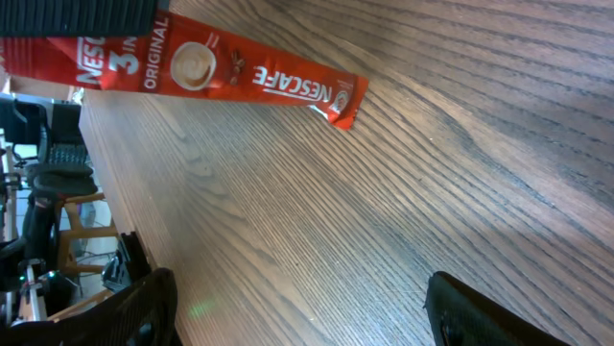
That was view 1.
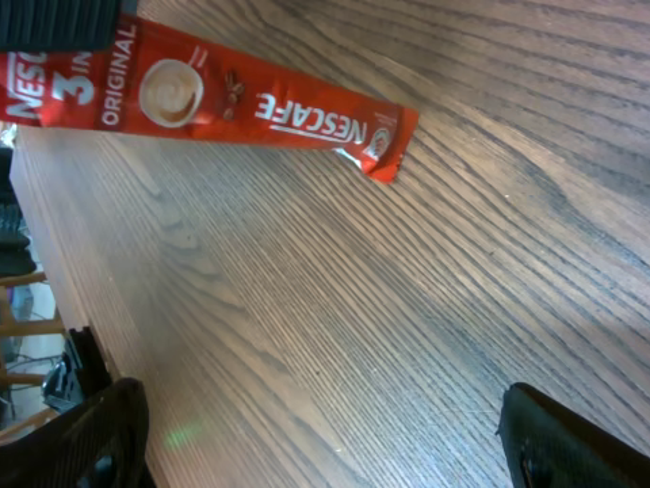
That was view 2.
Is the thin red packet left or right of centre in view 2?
Left
